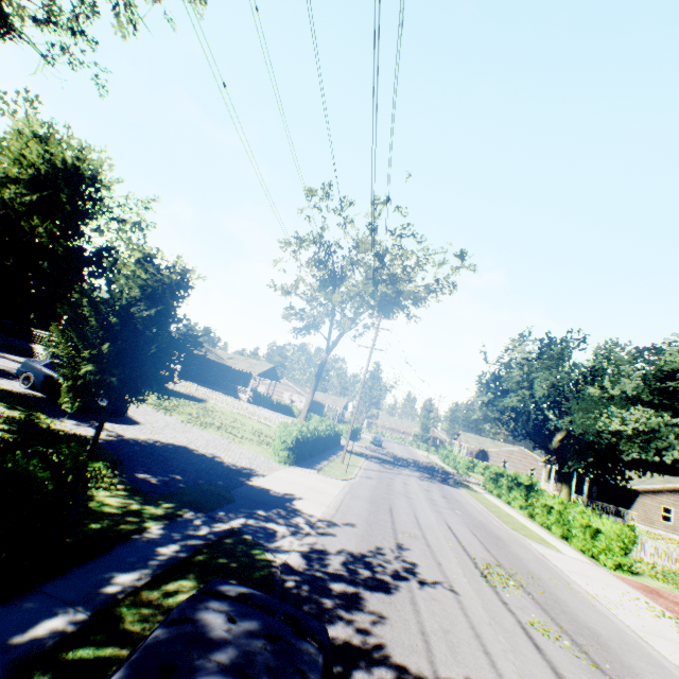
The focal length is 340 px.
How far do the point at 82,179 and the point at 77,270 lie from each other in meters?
2.77

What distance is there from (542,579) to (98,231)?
173 feet

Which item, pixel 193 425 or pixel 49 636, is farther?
pixel 193 425

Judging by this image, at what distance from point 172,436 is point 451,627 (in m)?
13.6

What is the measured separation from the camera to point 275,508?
11.1 meters

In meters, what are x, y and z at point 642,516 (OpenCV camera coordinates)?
(30.78, 17.95, 34.50)

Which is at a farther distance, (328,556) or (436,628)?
(328,556)

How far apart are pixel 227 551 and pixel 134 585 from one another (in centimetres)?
221

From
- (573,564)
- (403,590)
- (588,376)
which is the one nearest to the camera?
(403,590)

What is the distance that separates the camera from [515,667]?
249 inches

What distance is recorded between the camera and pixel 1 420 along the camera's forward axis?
401 inches

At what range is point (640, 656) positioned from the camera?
321 inches

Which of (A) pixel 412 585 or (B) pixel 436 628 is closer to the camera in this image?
(B) pixel 436 628

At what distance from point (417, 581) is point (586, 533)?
14.7 meters

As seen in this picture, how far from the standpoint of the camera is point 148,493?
368 inches

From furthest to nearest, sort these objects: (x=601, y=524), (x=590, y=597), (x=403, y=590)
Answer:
(x=601, y=524)
(x=590, y=597)
(x=403, y=590)

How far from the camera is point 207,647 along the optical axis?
101 inches

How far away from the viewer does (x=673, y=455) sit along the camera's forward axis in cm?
2014

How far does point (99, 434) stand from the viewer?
341 inches

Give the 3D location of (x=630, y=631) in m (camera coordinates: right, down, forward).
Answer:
(8.11, 8.14, 9.45)

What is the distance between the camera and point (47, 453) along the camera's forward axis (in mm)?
5086

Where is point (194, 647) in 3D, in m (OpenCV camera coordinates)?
(-1.08, 2.29, 2.52)

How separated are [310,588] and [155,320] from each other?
7.23 meters
